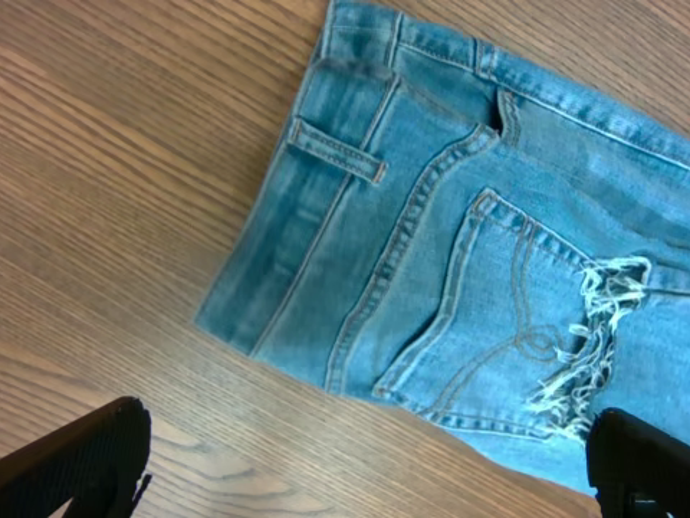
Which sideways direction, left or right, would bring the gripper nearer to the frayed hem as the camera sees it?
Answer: right
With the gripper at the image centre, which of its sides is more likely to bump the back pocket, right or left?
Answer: right
